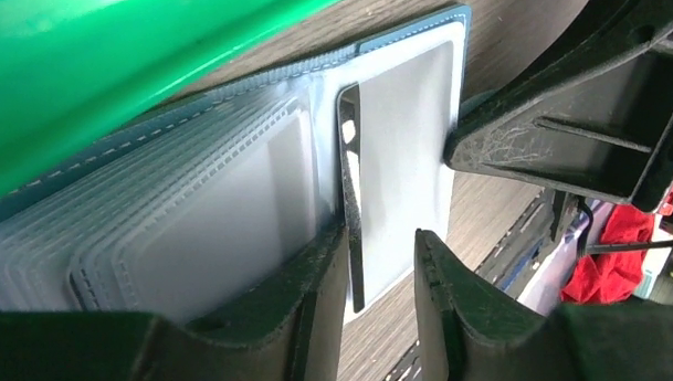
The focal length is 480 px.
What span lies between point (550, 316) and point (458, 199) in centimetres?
19.2

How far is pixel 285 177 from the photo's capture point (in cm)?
11.8

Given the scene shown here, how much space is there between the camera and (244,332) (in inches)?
2.78

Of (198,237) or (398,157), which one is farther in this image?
(398,157)

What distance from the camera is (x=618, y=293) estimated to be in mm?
674

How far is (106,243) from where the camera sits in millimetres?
82

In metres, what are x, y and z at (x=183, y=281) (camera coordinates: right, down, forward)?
(-0.031, 0.018, 0.102)

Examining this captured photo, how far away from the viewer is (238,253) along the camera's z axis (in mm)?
114

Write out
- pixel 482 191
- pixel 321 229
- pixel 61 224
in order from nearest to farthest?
pixel 61 224 < pixel 321 229 < pixel 482 191

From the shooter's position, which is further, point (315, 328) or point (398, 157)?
point (398, 157)

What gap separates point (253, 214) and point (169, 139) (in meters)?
0.027

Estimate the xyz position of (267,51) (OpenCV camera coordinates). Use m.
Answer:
(-0.015, -0.031, 0.108)

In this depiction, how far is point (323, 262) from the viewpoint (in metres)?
0.111

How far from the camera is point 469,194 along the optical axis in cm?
23.3

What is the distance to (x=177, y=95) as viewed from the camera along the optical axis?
0.097 meters

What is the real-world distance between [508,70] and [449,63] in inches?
2.53

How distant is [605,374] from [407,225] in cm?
15.0

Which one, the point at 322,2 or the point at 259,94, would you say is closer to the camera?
the point at 322,2

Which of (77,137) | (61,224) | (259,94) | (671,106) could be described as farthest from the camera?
(671,106)

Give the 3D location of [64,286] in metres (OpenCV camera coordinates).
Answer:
(-0.043, 0.015, 0.081)

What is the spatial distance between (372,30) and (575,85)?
8.2 centimetres

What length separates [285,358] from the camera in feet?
0.221

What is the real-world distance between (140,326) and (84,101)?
28mm
